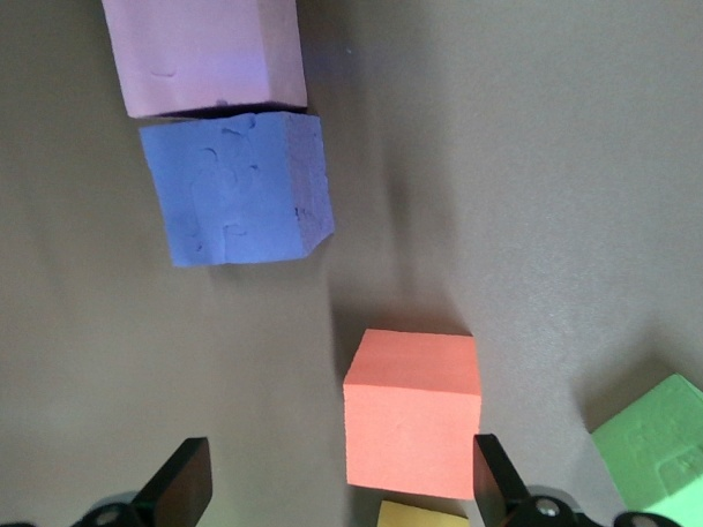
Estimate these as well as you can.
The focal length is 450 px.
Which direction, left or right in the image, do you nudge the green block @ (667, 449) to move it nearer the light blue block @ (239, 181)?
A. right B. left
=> B. left
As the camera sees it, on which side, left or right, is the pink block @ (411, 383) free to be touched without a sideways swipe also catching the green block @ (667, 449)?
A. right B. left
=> B. left
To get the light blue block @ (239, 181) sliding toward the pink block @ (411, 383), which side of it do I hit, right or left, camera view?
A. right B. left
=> B. left
